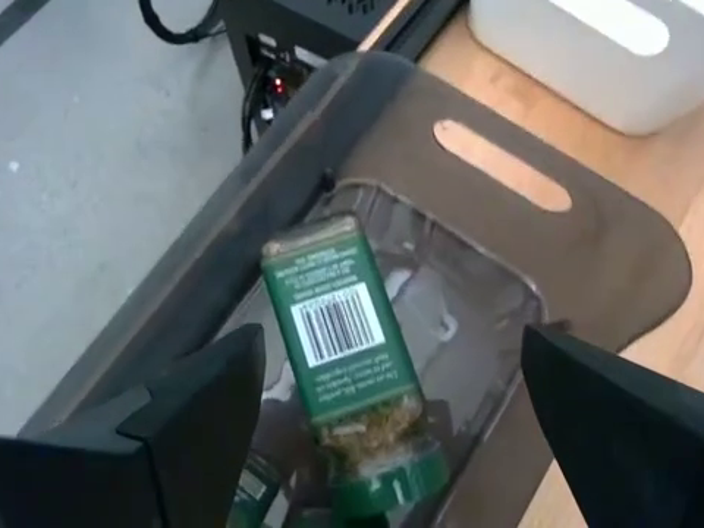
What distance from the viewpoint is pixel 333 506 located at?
16.7cm

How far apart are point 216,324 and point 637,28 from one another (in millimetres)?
215

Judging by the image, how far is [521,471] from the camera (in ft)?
0.67

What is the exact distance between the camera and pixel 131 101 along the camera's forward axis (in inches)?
46.11

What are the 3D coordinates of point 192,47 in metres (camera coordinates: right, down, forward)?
(-0.408, -0.555, 1.212)

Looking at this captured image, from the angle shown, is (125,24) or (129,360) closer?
(129,360)

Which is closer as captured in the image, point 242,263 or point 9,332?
point 242,263

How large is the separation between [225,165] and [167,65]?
32.1 cm

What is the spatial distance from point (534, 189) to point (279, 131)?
0.344 feet

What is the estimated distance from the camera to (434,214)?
0.23 metres

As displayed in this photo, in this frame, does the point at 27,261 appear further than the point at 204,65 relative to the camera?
No

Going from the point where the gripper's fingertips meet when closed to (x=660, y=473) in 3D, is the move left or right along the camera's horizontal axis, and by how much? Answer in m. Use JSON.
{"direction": "right", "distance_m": 0.034}

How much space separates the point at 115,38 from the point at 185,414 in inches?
56.02

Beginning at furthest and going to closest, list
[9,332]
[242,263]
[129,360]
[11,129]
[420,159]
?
[11,129]
[9,332]
[420,159]
[242,263]
[129,360]

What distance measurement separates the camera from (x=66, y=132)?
114.7cm

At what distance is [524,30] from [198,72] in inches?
44.86

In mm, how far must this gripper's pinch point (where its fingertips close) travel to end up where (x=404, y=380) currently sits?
61

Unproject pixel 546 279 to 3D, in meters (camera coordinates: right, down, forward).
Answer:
(0.085, 0.007, 0.207)

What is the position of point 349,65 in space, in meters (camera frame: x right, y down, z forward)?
(-0.001, -0.066, 0.158)

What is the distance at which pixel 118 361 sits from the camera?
0.14 metres

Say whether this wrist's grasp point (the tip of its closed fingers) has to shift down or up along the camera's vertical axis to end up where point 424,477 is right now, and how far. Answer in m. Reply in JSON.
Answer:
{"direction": "down", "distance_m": 0.054}

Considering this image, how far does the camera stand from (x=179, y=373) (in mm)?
78

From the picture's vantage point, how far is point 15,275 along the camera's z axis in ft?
3.47

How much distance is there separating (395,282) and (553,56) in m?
0.13

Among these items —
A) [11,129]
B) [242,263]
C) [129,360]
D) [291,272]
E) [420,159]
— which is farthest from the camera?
[11,129]

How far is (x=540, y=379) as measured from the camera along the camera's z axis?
0.317 ft

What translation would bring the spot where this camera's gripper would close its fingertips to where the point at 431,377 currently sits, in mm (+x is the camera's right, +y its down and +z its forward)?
(27, 31, 104)
